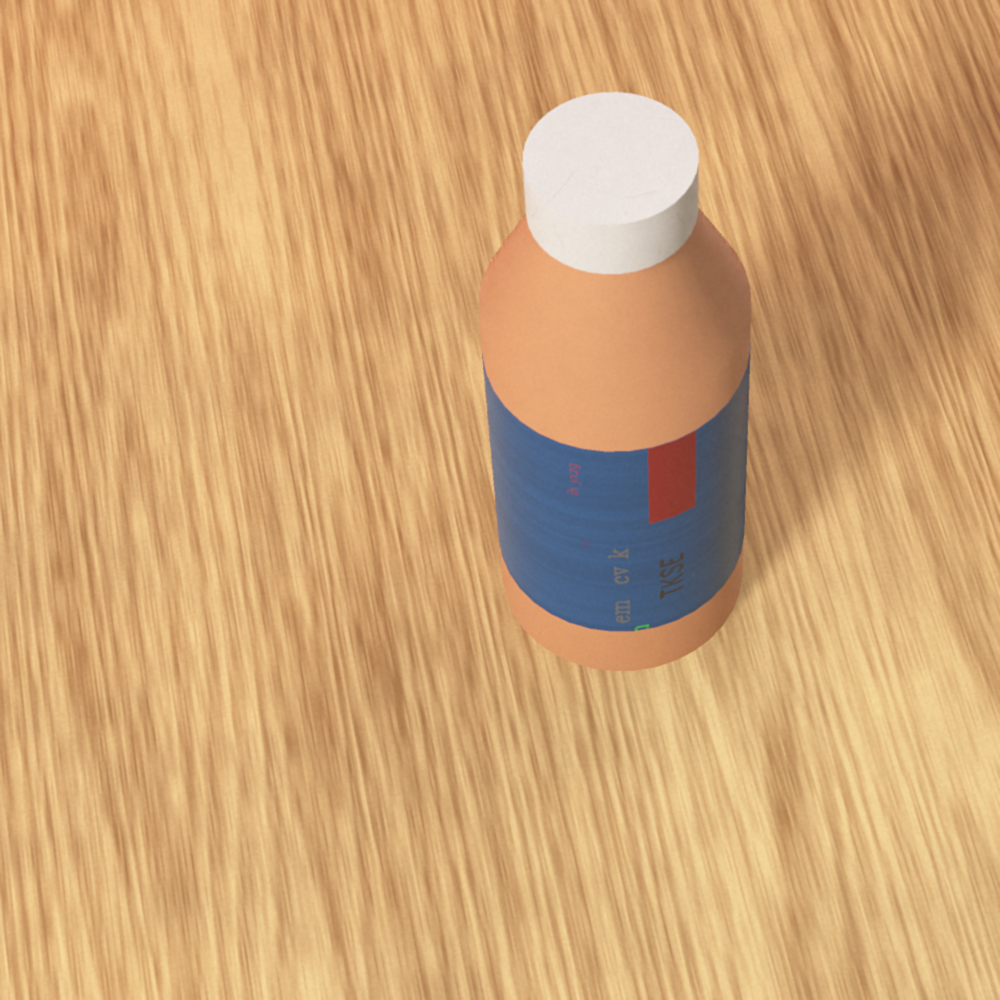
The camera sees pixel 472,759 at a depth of 0.57 metres.
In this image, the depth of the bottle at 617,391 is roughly 0.51 metres.
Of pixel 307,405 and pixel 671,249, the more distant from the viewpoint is pixel 307,405.
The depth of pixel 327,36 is 0.69 metres.
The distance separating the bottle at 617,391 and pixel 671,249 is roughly 0.03 metres.
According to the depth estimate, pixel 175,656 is 0.59 metres from the camera.
